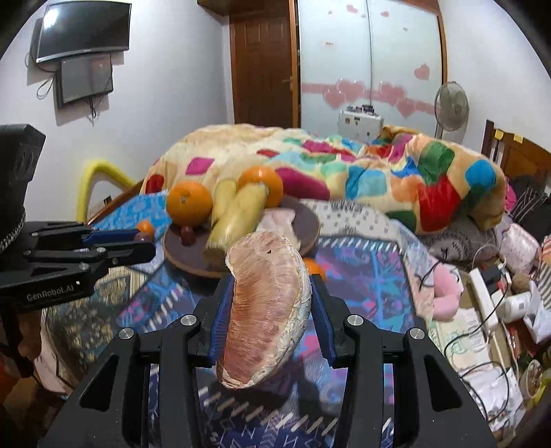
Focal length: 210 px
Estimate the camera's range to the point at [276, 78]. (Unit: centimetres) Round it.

213 centimetres.

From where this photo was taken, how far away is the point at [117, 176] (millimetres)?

1122 millimetres.

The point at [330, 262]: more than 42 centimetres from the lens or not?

No.

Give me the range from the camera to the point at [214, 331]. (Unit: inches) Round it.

3 inches.

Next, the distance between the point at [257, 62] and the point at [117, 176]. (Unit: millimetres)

2144 millimetres.

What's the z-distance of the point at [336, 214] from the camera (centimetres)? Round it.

30 centimetres.

